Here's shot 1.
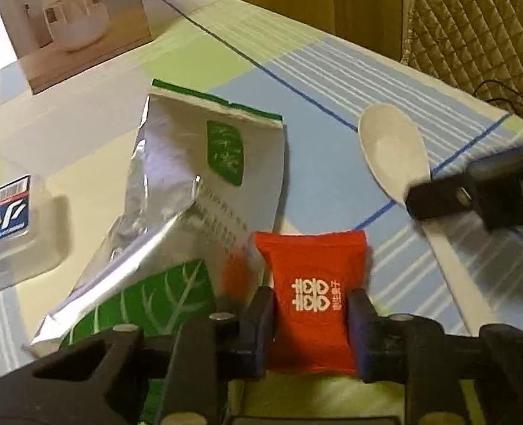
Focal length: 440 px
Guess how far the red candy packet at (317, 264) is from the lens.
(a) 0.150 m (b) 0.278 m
a

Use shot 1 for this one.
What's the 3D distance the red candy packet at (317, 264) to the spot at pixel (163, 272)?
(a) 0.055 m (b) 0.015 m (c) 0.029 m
a

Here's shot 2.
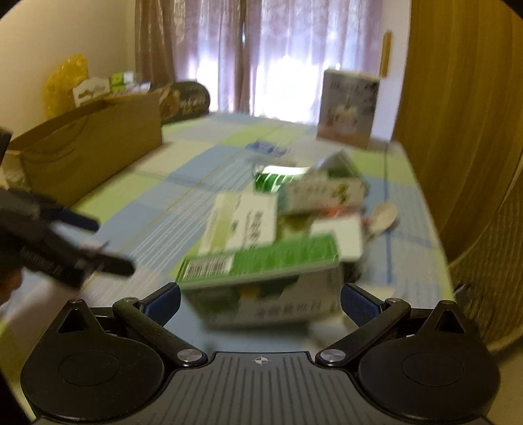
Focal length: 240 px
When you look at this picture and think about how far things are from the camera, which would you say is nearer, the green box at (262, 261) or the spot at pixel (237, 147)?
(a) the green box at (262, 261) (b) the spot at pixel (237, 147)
a

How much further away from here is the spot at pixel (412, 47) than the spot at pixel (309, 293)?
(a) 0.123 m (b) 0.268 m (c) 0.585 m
b

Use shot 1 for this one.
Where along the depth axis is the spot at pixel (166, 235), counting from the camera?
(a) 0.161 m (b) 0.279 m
a

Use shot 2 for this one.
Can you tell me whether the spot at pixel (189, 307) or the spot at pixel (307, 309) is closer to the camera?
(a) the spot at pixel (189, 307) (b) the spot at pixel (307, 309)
b

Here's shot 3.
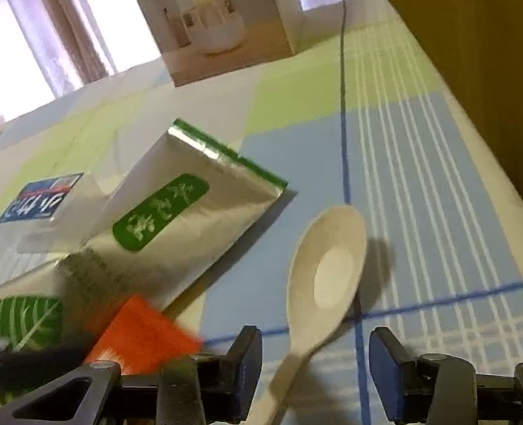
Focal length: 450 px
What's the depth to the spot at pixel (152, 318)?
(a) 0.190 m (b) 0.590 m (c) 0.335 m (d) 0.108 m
a

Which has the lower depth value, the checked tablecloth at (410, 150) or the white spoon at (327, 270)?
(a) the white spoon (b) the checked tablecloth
a

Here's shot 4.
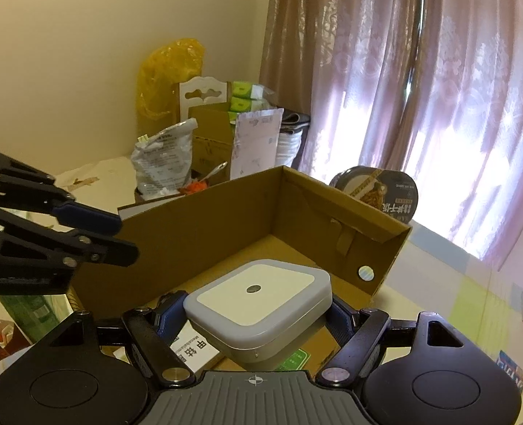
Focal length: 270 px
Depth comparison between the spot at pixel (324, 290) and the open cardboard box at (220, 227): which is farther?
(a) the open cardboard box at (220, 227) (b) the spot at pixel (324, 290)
a

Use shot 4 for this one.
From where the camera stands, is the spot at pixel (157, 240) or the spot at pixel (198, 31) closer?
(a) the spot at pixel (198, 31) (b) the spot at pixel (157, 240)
b

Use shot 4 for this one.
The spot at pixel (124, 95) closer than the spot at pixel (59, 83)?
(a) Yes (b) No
b

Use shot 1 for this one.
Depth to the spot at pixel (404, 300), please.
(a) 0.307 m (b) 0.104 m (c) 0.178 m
c

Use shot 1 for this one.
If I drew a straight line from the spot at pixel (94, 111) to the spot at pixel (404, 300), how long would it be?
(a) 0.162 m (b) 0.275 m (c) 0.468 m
b

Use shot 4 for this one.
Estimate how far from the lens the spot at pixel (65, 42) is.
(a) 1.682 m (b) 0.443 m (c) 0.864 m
c

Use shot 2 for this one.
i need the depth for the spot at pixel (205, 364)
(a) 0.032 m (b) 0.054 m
b

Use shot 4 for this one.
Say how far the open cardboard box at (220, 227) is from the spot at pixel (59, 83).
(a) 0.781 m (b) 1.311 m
b

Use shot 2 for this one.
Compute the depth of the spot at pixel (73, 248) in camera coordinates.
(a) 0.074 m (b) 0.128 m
b

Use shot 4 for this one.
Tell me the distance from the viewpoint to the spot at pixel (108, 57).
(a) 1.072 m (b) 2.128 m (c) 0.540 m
a

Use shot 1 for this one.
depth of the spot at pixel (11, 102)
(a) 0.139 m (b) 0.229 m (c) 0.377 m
c

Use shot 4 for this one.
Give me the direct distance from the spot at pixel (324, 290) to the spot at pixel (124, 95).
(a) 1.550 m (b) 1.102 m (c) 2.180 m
a

